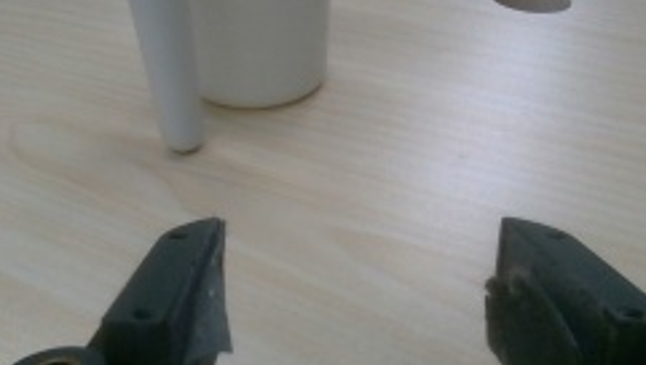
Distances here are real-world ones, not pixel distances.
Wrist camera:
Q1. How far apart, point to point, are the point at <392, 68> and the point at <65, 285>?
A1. 7.6 inches

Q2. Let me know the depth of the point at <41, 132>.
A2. 9.9 inches

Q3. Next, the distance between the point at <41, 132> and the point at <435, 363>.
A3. 7.6 inches

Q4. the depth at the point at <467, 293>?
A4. 7.2 inches

